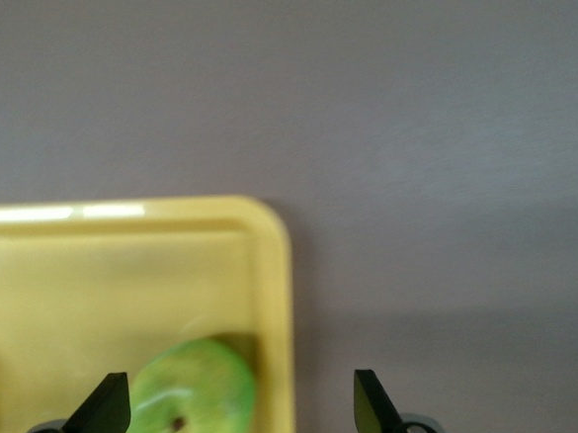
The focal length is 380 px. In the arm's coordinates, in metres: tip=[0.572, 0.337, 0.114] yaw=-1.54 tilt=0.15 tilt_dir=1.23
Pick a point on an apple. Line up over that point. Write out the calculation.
Apple: pixel (193, 395)
Going straight down, the gripper lands at: (267, 322)
Error right in the image ~ -0.039 m
Error up in the image ~ -0.034 m
Image right, in the arm's axes = (cos(yaw), sin(yaw)) = (cos(-1.54), sin(-1.54)) = (0.031, -1.000)
Image up, in the arm's axes = (-sin(yaw), cos(yaw)) = (1.000, 0.031)
Move = error right * image right + error up * image up = -0.039 * (0.031, -1.000) + (-0.034) * (1.000, 0.031) = (-0.035, 0.038) m
Target = tip + move = (0.572, 0.337) + (-0.035, 0.038) = (0.537, 0.375) m
Distance to move = sqrt((-0.035)**2 + 0.038**2) = 0.052 m
Lined up before moving (within 0.02 m)? 0.052 >= 0.02, so no
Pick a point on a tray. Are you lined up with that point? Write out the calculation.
Tray: pixel (70, 292)
Going straight down, the gripper lands at: (267, 322)
Error right in the image ~ -0.154 m
Error up in the image ~ 0.014 m
Image right, in the arm's axes = (cos(yaw), sin(yaw)) = (cos(-1.54), sin(-1.54)) = (0.031, -1.000)
Image up, in the arm's axes = (-sin(yaw), cos(yaw)) = (1.000, 0.031)
Move = error right * image right + error up * image up = -0.154 * (0.031, -1.000) + 0.014 * (1.000, 0.031) = (0.009, 0.154) m
Target = tip + move = (0.572, 0.337) + (0.009, 0.154) = (0.581, 0.491) m
Distance to move = sqrt(0.009**2 + 0.154**2) = 0.154 m
Lined up (within 0.02 m)? 0.154 >= 0.02, so no
